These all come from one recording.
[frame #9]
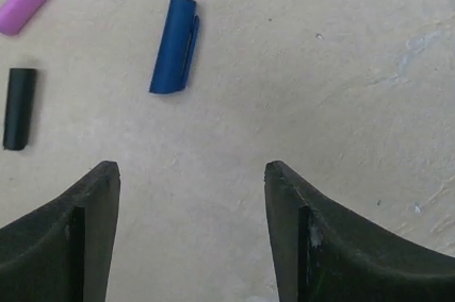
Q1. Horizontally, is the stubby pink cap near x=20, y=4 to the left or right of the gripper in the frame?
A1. left

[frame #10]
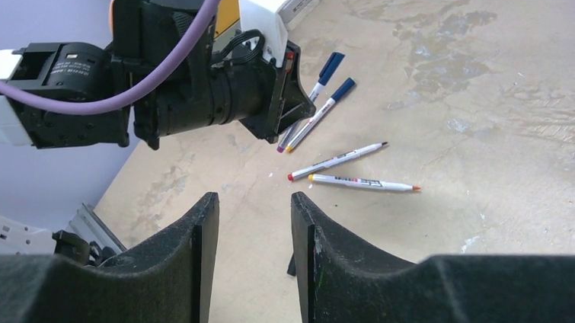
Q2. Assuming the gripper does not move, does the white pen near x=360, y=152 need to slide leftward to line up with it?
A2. yes

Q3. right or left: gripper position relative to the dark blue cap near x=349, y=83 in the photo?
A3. left

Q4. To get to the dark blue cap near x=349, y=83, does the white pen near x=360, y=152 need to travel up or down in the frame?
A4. up

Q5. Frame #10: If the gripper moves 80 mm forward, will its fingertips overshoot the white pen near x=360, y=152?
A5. no

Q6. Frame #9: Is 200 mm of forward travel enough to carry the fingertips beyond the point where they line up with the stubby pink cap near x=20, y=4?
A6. yes

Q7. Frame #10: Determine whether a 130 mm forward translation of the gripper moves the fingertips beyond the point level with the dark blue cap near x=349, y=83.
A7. no

